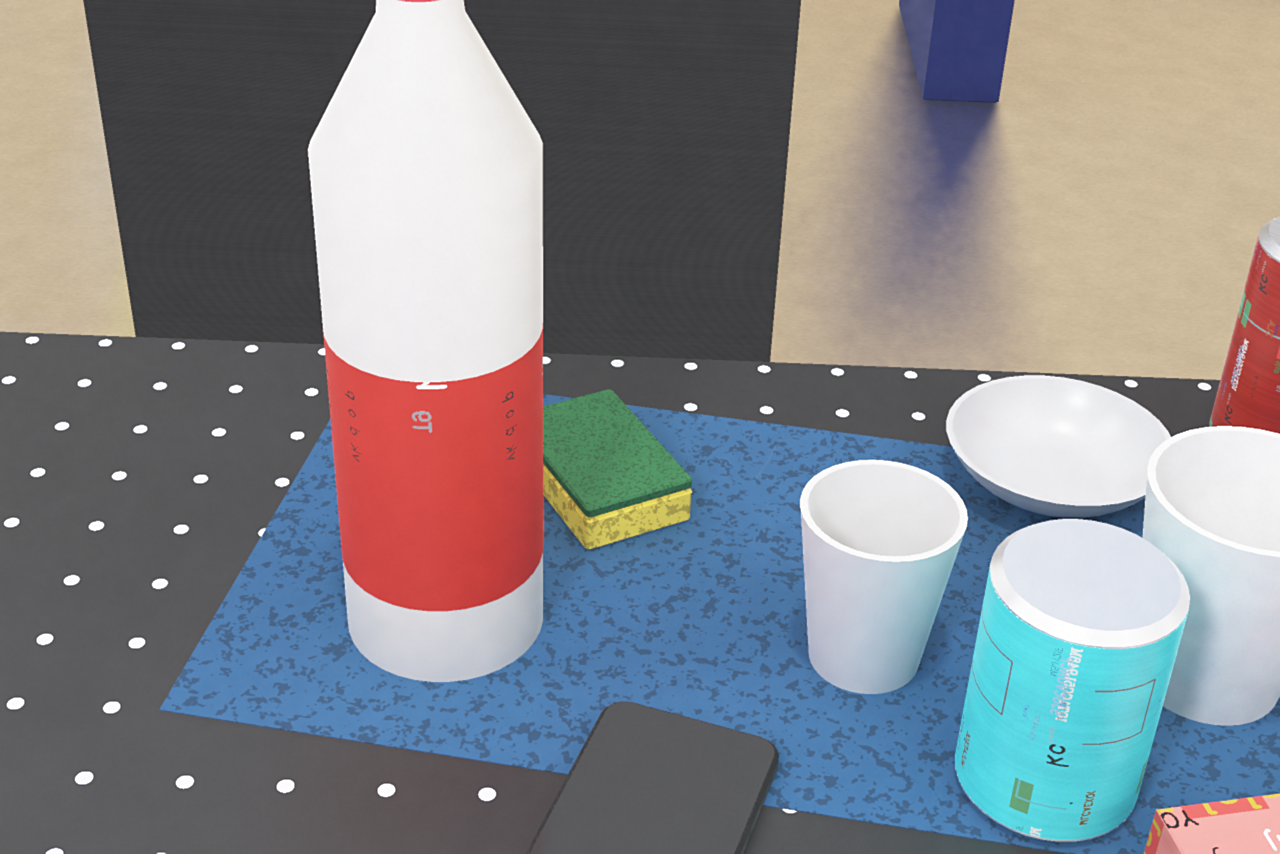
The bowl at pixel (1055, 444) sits 92 cm from the camera.
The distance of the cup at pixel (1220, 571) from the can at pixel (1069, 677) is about 10 cm.
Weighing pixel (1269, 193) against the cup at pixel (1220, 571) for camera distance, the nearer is the cup at pixel (1220, 571).
